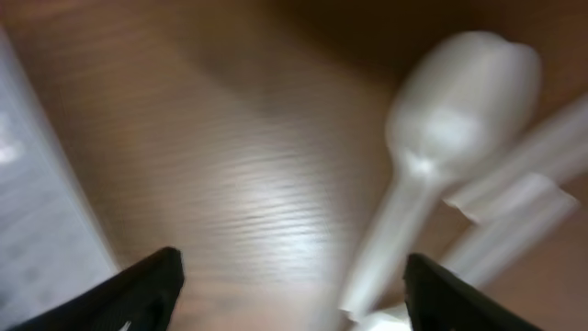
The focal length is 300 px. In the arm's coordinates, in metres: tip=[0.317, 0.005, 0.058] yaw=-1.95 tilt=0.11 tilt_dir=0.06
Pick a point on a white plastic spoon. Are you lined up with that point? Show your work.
White plastic spoon: pixel (466, 97)
Going straight down, the gripper lands at: (297, 184)
Error right in the picture ~ 0.079 m
Error up in the picture ~ 0.048 m
Picture right, in the arm's axes = (cos(yaw), sin(yaw)) = (cos(-1.95), sin(-1.95)) = (-0.370, -0.929)
Picture up, in the arm's axes = (-sin(yaw), cos(yaw)) = (0.929, -0.370)
Move = error right * picture right + error up * picture up = 0.079 * (-0.370, -0.929) + 0.048 * (0.929, -0.370) = (0.015, -0.091) m
Target = tip + move = (0.317, 0.005) + (0.015, -0.091) = (0.332, -0.086) m
Distance to move = sqrt(0.015**2 + (-0.091)**2) = 0.092 m
Lined up (within 0.02 m)? 0.092 >= 0.02, so no
